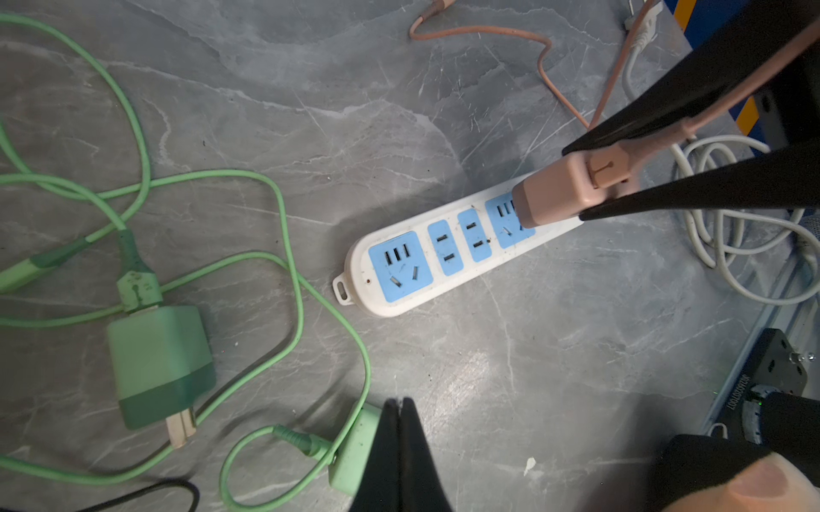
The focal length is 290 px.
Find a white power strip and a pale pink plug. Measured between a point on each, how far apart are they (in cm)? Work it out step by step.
White power strip: pixel (443, 261), depth ≈ 19.0 cm
Pale pink plug: pixel (552, 194), depth ≈ 14.7 cm
Difference across the image ≈ 6.0 cm
Depth difference = 19.0 − 14.7 = 4.3 cm
Distance = √(difference across the image² + depth difference²) = √(6.0² + 4.3²) = 7.4 cm
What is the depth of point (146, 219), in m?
0.169
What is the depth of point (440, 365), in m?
0.210
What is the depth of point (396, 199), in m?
0.217
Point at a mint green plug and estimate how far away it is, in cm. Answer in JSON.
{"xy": [352, 452], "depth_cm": 16.1}
